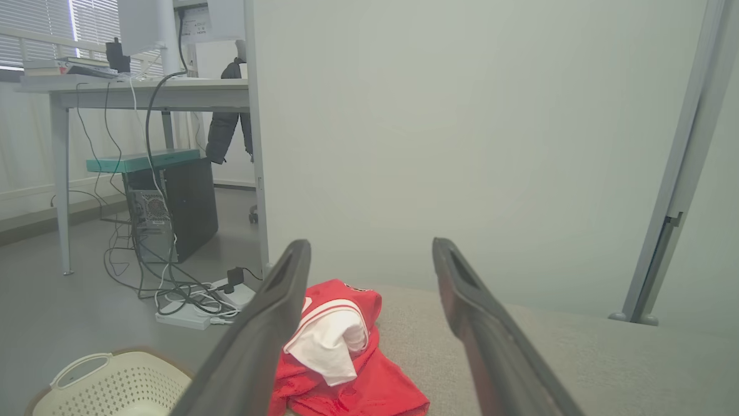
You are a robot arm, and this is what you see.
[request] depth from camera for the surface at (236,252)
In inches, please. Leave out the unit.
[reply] 67.3
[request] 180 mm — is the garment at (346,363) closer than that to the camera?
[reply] Nope.
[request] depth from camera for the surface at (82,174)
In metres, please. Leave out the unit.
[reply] 2.170
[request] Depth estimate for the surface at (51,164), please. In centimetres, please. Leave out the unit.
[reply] 201.6
